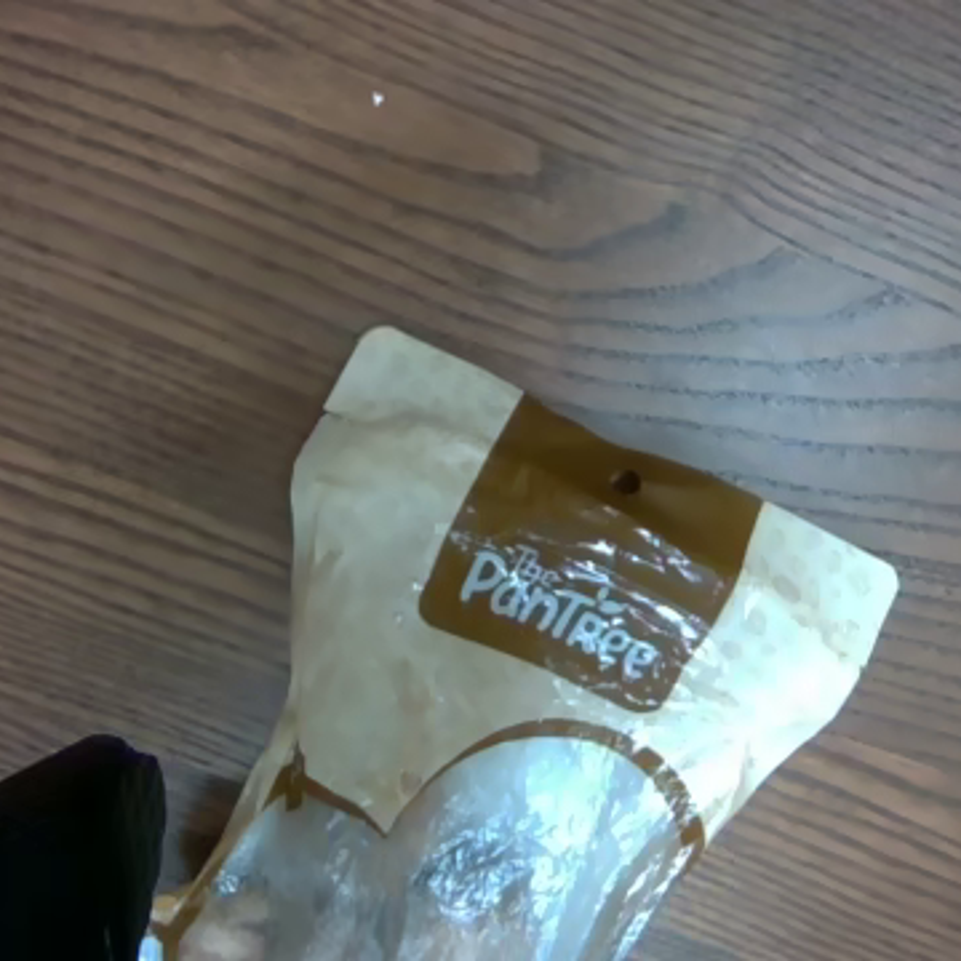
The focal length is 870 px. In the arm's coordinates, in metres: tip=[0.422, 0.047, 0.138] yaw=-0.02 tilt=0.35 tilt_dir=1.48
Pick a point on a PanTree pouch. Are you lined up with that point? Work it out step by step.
PanTree pouch: pixel (583, 628)
Spot straight below the gripper: (550, 572)
Gap right in the picture ≈ 0.008 m
Gap up in the picture ≈ -0.015 m
Picture right, in the arm's axes = (cos(yaw), sin(yaw)) = (cos(-0.02), sin(-0.02)) = (1.000, -0.020)
Picture up, in the arm's axes = (-sin(yaw), cos(yaw)) = (0.020, 1.000)
Move = gap right × picture right + gap up × picture up = 0.008 × (1.000, -0.020) + (-0.015) × (0.020, 1.000) = (0.008, -0.015) m
Target = tip + move = (0.422, 0.047) + (0.008, -0.015) = (0.430, 0.032) m
Distance to move = √(0.008² + (-0.015)²) = 0.017 m
Lined up (within 0.02 m)? 0.017 < 0.02, so yes
